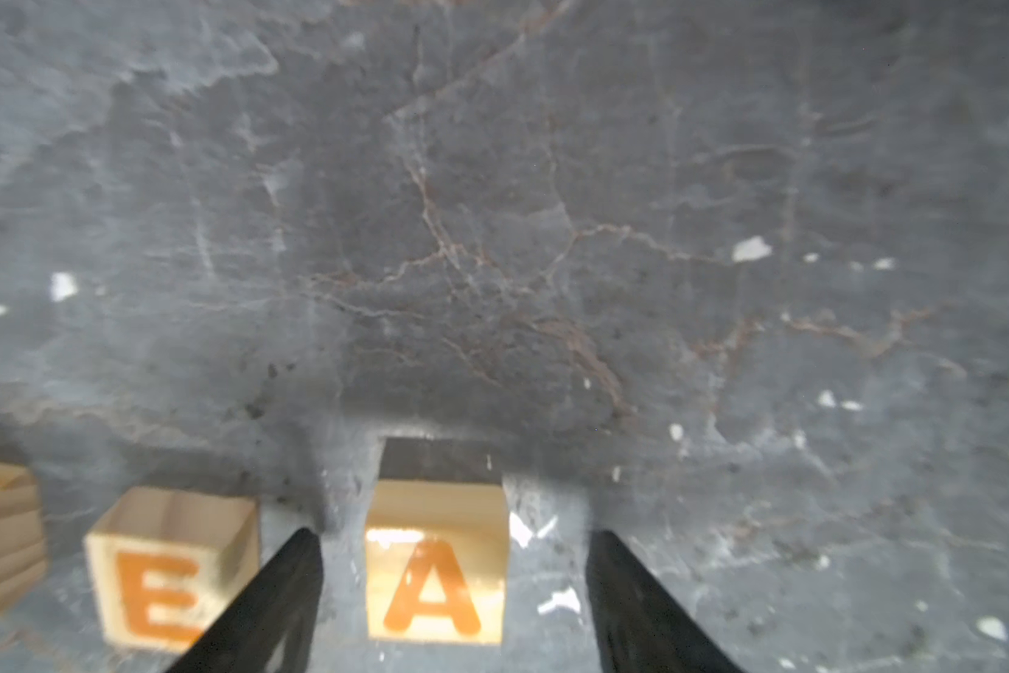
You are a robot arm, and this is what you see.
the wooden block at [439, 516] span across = 3 cm
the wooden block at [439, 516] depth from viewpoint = 9 cm
